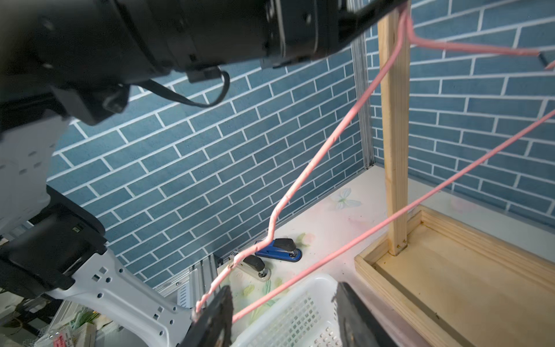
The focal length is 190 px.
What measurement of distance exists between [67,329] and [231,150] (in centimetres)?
63.2

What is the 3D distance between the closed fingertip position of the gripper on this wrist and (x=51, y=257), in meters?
0.287

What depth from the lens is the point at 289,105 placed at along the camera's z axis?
631mm

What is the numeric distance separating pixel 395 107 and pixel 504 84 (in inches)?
12.54

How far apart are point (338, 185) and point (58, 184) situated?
0.863 m

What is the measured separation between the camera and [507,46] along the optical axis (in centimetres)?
38.4

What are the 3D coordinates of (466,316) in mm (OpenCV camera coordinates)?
(341, 233, 355)

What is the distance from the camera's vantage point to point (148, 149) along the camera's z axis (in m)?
0.505

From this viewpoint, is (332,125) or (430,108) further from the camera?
(332,125)

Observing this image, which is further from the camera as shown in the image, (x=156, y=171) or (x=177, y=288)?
(x=177, y=288)

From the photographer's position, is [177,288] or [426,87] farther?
[177,288]

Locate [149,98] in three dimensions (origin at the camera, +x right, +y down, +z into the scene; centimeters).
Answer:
(-31.4, -18.3, 46.9)

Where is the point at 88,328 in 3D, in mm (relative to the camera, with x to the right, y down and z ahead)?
(-546, 395, 554)

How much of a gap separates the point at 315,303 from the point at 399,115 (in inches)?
14.41

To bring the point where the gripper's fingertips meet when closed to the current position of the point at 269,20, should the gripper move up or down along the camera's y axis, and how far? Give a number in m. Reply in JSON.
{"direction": "up", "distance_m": 0.124}

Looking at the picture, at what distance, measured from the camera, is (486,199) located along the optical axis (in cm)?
54.8

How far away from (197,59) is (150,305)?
1.121ft

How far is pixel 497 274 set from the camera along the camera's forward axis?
390 millimetres

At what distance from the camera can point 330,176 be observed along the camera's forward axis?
2.666 feet

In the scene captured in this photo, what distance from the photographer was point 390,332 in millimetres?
374

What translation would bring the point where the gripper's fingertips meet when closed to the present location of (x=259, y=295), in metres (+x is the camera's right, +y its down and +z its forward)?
(-0.055, 0.234, 0.421)

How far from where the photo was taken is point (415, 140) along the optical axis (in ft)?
2.115

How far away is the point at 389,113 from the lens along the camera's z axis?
1.023 ft

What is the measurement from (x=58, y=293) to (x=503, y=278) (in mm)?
722

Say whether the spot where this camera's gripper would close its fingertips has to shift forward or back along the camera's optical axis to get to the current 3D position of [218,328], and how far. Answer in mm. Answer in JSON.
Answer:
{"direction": "back", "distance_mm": 21}
